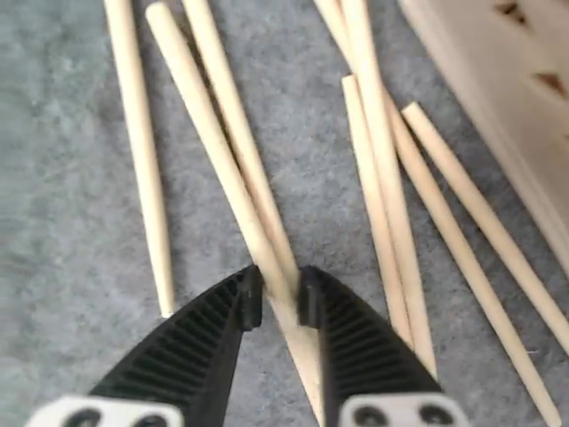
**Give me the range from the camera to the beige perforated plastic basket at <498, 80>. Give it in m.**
About 0.098 meters

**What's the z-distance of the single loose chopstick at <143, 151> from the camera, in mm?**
About 101 millimeters

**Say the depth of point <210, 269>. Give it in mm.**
About 116 millimeters

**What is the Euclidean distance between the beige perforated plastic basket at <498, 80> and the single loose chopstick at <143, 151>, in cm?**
About 8.9 centimeters

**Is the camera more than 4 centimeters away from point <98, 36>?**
Yep

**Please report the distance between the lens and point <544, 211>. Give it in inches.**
About 4.6 inches

